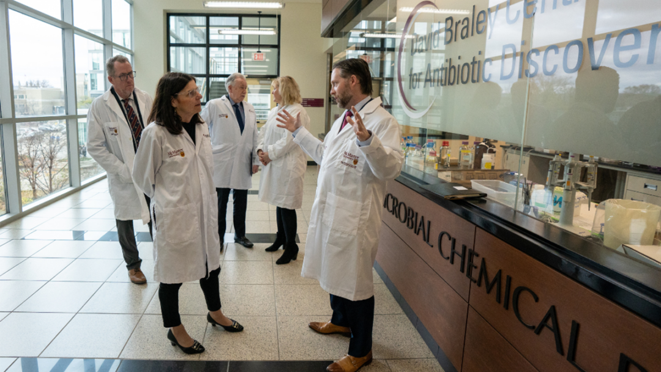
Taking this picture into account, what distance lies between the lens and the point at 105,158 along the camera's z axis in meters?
3.04

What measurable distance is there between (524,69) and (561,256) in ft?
3.92

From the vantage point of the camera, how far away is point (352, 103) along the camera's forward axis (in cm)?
222

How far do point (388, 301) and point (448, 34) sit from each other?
6.62 feet

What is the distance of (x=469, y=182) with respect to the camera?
8.88 ft

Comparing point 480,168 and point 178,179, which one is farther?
point 480,168

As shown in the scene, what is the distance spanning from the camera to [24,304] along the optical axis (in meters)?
2.86

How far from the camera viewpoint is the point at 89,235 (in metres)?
4.43

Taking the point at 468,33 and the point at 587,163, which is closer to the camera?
the point at 587,163

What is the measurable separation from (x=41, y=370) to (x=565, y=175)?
2.70 metres

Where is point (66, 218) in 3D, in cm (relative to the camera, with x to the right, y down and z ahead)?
(-317, 39, 510)

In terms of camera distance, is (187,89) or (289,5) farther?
(289,5)

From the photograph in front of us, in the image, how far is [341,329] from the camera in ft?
8.59

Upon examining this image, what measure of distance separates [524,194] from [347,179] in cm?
85

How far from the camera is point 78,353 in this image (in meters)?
2.32

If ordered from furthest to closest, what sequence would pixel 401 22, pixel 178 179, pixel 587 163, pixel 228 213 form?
1. pixel 228 213
2. pixel 401 22
3. pixel 178 179
4. pixel 587 163

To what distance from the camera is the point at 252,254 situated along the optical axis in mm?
4008

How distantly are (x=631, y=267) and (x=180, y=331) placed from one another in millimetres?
2095

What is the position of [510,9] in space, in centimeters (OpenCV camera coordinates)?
(100, -98, 237)

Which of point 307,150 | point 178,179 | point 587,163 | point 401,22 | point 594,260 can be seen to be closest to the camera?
point 594,260

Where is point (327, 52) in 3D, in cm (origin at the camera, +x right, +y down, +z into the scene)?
(-7, -323, 1032)

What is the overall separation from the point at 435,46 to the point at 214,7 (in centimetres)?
750

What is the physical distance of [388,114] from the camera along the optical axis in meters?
2.12
